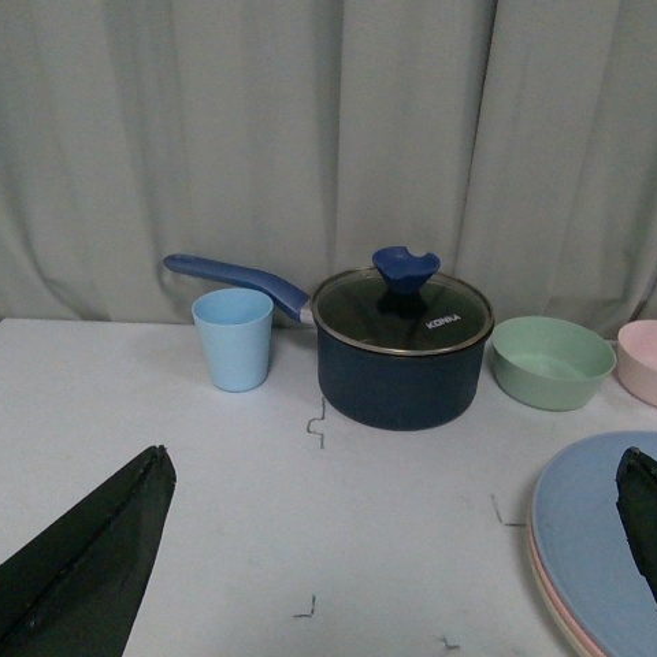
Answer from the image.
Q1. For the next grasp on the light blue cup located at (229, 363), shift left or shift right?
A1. left

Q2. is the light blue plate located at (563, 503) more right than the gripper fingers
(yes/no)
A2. yes

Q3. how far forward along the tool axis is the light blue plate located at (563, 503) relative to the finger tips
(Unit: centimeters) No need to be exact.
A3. approximately 21 centimeters

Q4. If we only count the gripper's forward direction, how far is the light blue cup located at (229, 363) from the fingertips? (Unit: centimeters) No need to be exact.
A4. approximately 37 centimeters

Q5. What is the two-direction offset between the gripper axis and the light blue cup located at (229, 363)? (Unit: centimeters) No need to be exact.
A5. left by 11 centimeters, down by 22 centimeters

